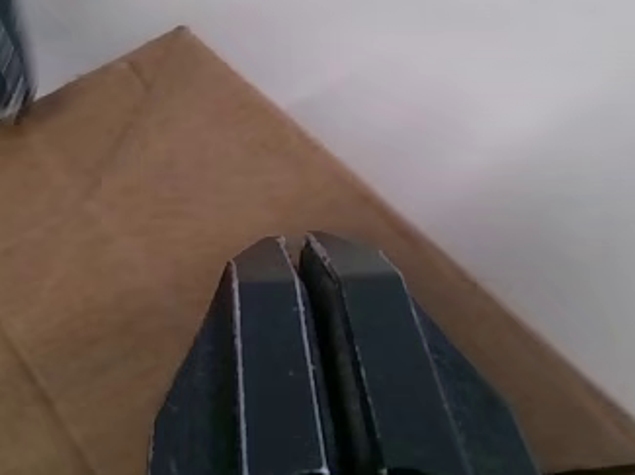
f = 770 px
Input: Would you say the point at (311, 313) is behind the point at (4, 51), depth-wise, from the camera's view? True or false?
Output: false
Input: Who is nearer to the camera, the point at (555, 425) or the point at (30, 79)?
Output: the point at (555, 425)
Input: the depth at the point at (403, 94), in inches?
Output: 8.2 in
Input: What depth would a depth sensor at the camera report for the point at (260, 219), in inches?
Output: 4.5 in
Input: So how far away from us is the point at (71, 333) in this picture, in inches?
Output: 4.1 in
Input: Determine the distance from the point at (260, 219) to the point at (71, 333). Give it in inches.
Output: 1.3 in
